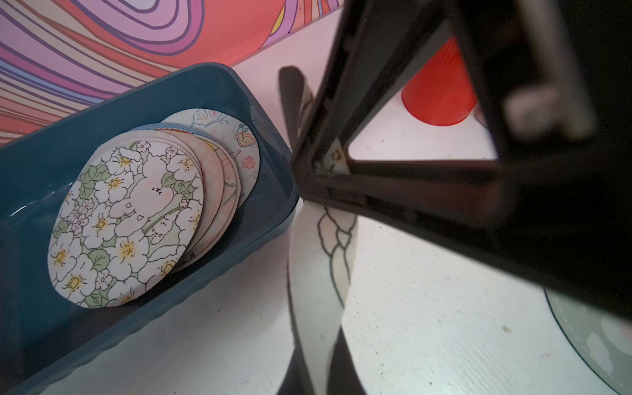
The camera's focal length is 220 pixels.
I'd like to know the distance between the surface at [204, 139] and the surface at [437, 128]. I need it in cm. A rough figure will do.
As the crow flies, the surface at [204, 139] to the surface at [437, 128] is 33 cm.
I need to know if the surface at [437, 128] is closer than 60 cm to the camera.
yes
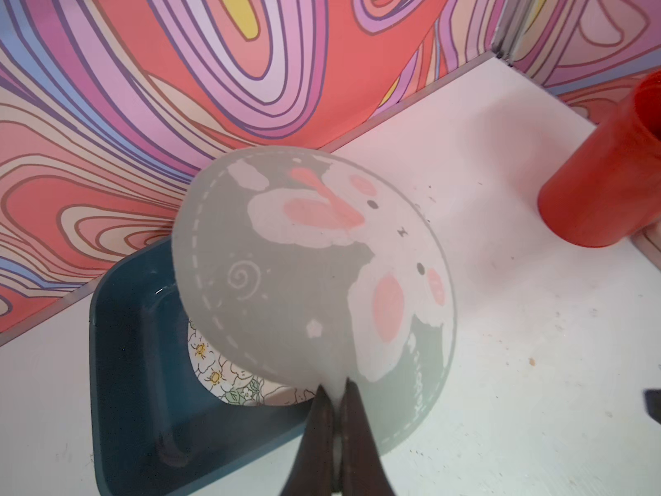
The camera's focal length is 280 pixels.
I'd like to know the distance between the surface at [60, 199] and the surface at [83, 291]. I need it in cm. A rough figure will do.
As the crow flies, the surface at [60, 199] to the surface at [83, 291] is 16 cm.
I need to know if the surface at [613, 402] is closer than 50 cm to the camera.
yes
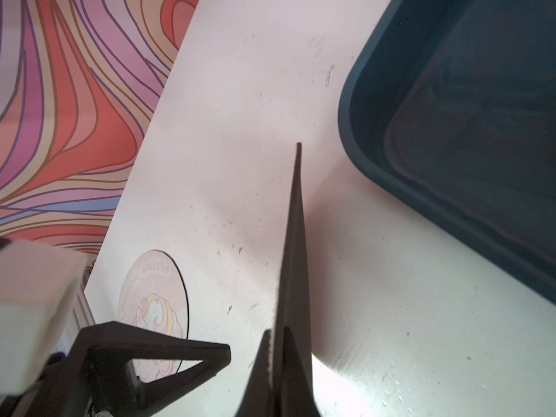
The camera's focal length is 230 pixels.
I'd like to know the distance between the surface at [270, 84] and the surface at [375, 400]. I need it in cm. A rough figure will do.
As the crow flies, the surface at [270, 84] to the surface at [375, 400] is 31 cm.
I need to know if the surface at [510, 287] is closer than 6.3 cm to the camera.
no
